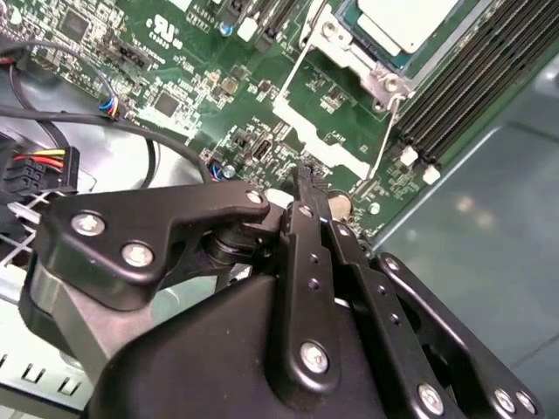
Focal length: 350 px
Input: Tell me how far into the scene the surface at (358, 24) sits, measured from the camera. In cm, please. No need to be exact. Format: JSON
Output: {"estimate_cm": 18}
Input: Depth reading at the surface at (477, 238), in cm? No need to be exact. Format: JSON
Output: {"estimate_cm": 18}
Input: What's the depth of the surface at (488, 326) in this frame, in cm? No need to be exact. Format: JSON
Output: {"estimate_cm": 15}
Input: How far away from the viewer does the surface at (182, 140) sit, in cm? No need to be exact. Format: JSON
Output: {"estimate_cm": 21}
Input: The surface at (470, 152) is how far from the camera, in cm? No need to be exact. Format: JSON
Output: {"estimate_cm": 22}
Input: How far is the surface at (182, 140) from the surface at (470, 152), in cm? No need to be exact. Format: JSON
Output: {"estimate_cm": 18}
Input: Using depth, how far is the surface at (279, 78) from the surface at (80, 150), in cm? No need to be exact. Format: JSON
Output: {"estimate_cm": 14}
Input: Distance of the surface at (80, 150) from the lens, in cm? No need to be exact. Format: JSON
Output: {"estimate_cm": 22}
